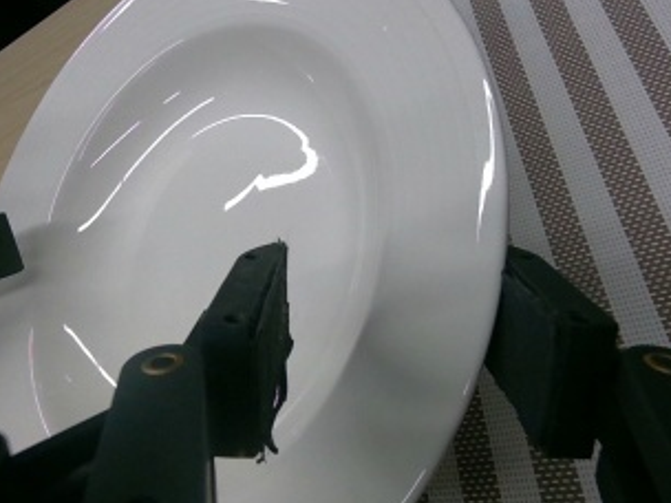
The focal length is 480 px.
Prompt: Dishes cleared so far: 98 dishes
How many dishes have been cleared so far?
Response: 98 dishes

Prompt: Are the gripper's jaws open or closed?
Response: Open, around the rim

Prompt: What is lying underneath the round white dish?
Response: A striped woven mat is under the white dish.

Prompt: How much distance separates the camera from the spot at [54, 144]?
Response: 0.200 m

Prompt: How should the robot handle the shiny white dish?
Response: Grip it gently but firmly by the rim and keep it level, since it is smooth and may break.

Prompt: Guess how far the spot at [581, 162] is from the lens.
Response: 0.168 m

